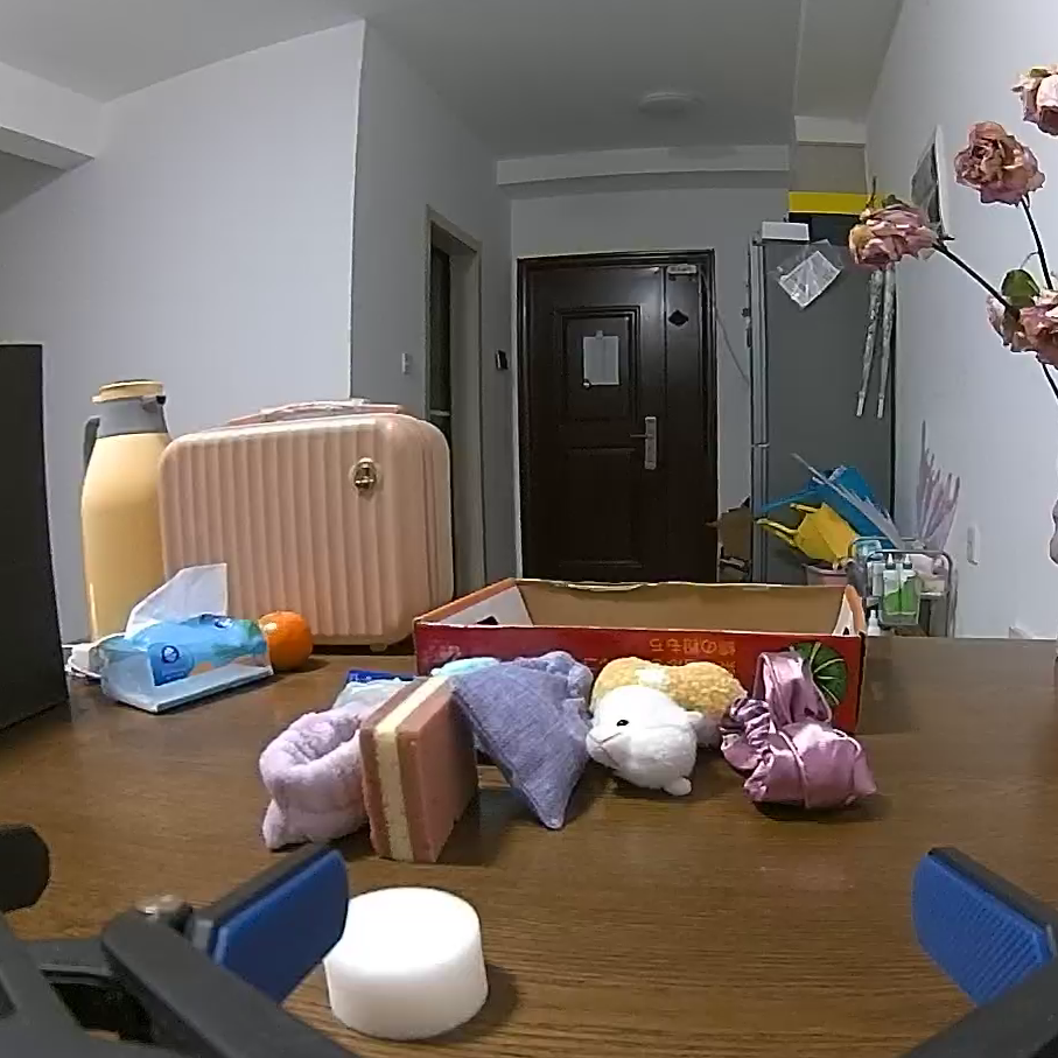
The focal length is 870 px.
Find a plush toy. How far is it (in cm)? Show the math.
Pixel: (640, 736)
Endpoints: (592, 722), (697, 750)
Apparent span = √((697 - 592)² + (750 - 722)²) = 109 px
Real span ≈ 6.2 cm
Depth = focal length · real span / apparent span = 870 · 6.2 / 109 = 49.5 cm
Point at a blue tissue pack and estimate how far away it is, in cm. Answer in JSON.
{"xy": [161, 668], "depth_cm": 64.7}
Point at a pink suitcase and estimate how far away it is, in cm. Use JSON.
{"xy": [323, 505], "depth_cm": 82.1}
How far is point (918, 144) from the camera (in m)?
2.385
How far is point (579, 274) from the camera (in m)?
4.920
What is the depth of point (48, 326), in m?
3.014
